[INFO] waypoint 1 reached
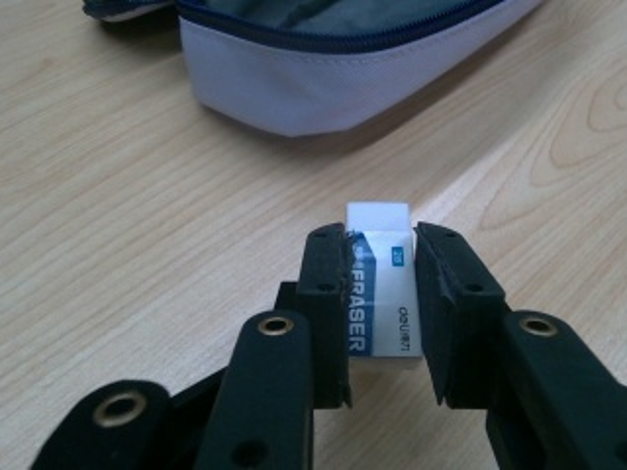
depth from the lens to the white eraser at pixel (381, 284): 10.4 centimeters
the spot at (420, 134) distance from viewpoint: 17.7 centimeters
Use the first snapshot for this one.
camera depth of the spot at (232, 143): 18.2 centimeters
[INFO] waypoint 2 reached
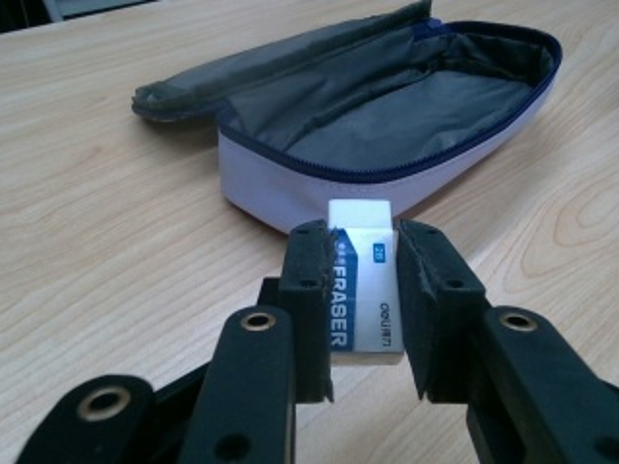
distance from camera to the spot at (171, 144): 26.7 centimeters
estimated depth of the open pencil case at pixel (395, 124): 26.6 centimeters
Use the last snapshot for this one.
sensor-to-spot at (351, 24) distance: 27.8 centimeters
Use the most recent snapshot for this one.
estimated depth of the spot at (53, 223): 21.9 centimeters
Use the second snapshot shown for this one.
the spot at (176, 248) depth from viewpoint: 20.5 centimeters
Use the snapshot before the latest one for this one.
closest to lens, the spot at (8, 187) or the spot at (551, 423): the spot at (551, 423)
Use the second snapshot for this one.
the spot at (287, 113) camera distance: 25.6 centimeters
